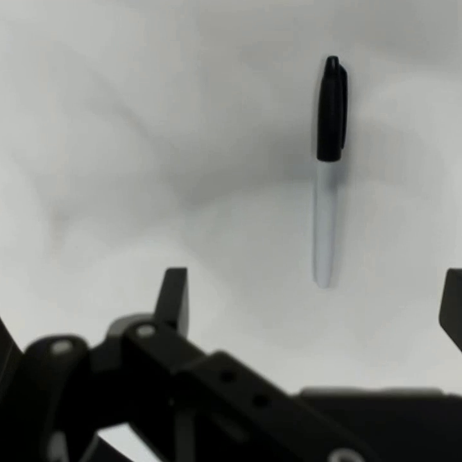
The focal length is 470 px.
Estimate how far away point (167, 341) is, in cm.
11.2
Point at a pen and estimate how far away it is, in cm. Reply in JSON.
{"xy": [333, 81], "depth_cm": 25.2}
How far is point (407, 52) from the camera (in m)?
0.25
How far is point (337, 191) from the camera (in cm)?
28.5
